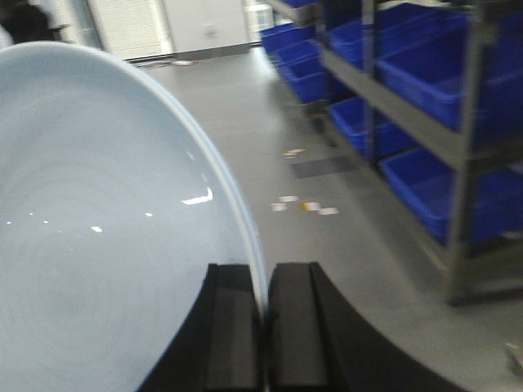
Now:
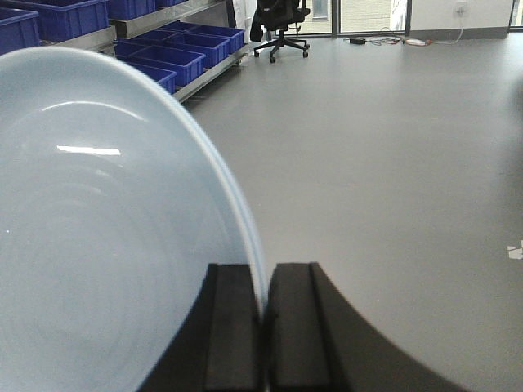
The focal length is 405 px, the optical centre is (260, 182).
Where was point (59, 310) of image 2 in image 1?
[48, 284]
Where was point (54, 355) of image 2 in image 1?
[45, 326]
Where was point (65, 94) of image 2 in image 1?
[51, 85]
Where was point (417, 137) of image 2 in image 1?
hidden
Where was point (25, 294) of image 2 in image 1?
[16, 271]
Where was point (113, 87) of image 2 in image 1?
[95, 78]
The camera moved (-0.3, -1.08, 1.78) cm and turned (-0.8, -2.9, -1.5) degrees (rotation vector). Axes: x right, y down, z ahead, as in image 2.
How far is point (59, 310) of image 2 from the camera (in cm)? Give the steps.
Match in image 1: (48, 284)
Lens distortion: small
Corrected for the turn = (48, 284) rotated by (0.8, 2.9, 1.5) degrees = (72, 270)
Parallax in y = 270 - 310 = -40 px
Pixels from centre = 270 - 182 = 88 px
Depth = (focal length × move down - pixels from centre × move ahead) / parallax = (405 × (-1.08) - 88 × 1.78) / (-40) = (-437.4 - 156.64) / (-40) = -594.04 / (-40) = 14.9 cm
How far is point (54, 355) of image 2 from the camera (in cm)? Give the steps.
Match in image 1: (45, 326)
Lens distortion: small
Corrected for the turn = (45, 326) rotated by (0.8, 2.9, 1.5) degrees = (68, 311)
Parallax in y = 311 - 355 = -44 px
Pixels from centre = 311 - 182 = 129 px
Depth = (focal length × move down - pixels from centre × move ahead) / parallax = (405 × (-1.08) - 129 × 1.78) / (-44) = (-437.4 - 229.62) / (-44) = -667.02 / (-44) = 15.2 cm
